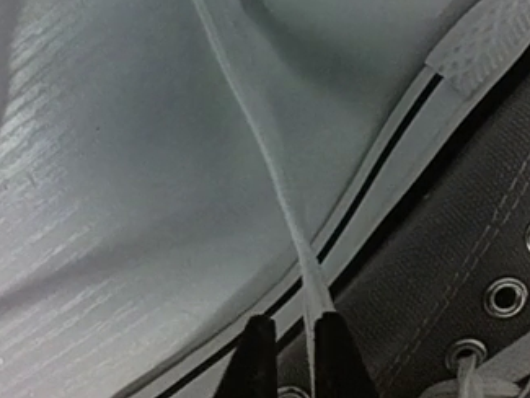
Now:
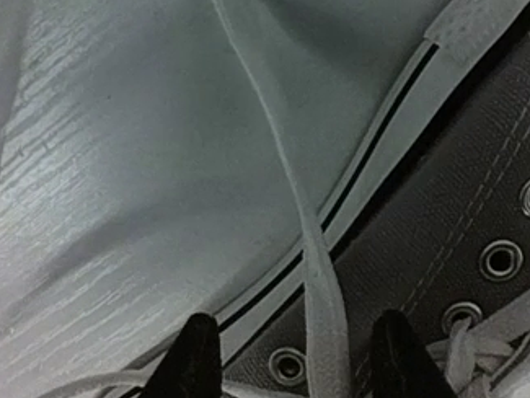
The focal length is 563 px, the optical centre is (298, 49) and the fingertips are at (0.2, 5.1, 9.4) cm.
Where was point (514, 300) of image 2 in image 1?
[520, 339]
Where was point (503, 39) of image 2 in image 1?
[510, 73]
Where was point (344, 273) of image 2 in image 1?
[346, 313]
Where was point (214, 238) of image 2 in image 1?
[208, 268]
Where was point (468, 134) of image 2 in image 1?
[475, 173]
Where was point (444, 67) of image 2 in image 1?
[449, 100]
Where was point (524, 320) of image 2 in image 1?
out of view
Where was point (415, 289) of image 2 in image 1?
[419, 328]
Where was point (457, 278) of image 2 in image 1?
[462, 315]
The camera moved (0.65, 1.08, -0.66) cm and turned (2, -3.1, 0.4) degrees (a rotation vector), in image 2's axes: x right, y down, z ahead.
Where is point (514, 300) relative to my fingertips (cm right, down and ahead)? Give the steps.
In image 1: (520, 339)
Lens distortion: too large to triangulate
Estimated depth ~ 10.3 cm
Right of the camera ~ 4.5 cm
Down from the camera ~ 5.2 cm
From the fingertips = (right, down, depth) - fingertips = (4.5, 5.2, 10.3) - (0.2, 5.1, 9.4) = (4.3, 0.1, 0.9) cm
Is that point where the fingertips would close? maybe
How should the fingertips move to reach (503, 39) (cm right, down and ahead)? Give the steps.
In image 1: (510, 73)
Lens distortion: large, but it has little effect on this depth
Without the rotation = (510, 73) rotated by (-2, 3.1, -0.4) degrees = (546, 92)
Shift in y = 92 - 39 = 53 px
Pixels from centre = 92 - 49 = 43 px
Depth = (focal length * move down - pixels from centre * move ahead) / shift = (563 * 1.08 - 43 * (-0.66)) / 53 = (608.04 - (-28.38)) / 53 = 636.42 / 53 = 12.0 cm
Right of the camera ~ 4.6 cm
Down from the camera ~ -0.2 cm
From the fingertips = (right, down, depth) - fingertips = (4.6, -0.2, 12.0) - (0.2, 5.1, 9.4) = (4.4, -5.3, 2.6) cm
Is that point where the fingertips would close? no
